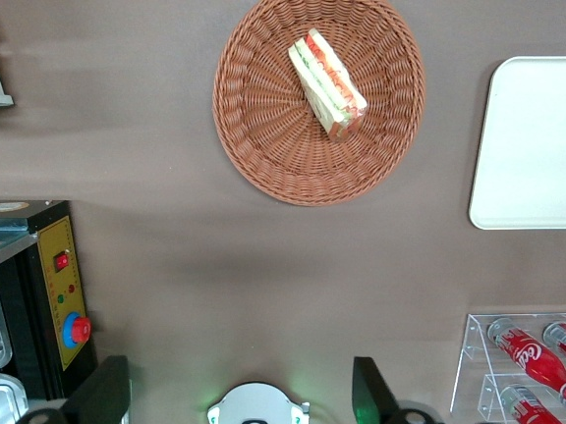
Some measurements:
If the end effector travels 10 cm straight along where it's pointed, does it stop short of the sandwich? yes
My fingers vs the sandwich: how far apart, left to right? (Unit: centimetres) right by 8.5 cm
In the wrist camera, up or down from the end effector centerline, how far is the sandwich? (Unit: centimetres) up by 19.9 cm
